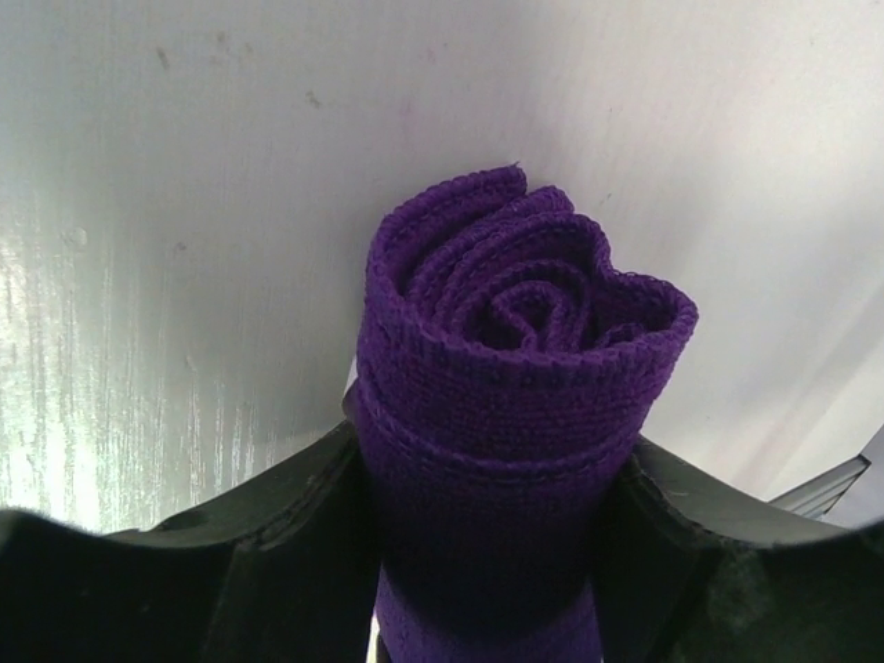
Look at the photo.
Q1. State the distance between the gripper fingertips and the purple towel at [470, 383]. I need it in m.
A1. 0.068 m

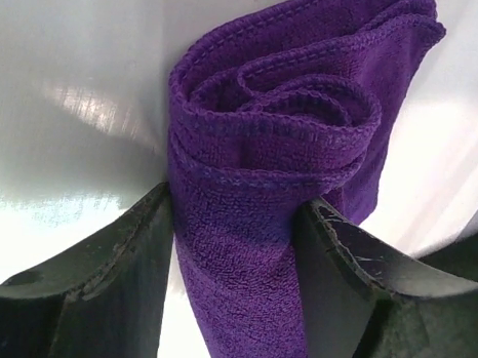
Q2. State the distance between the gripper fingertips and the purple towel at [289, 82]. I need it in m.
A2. 0.039 m

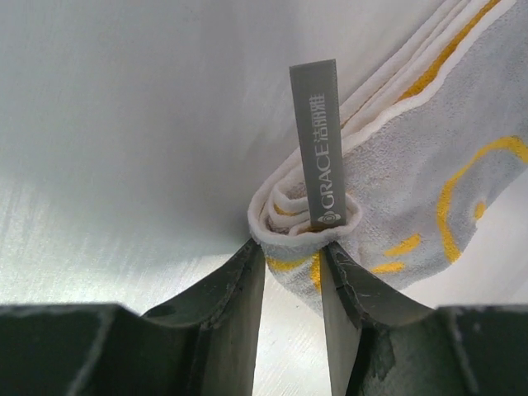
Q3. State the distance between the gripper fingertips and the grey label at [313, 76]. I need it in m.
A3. 0.073 m

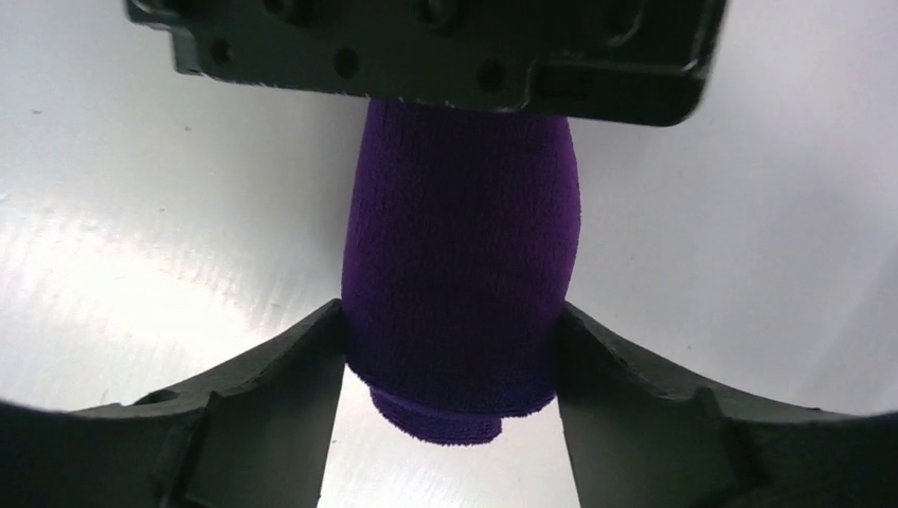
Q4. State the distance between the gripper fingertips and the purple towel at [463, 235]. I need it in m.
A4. 0.047 m

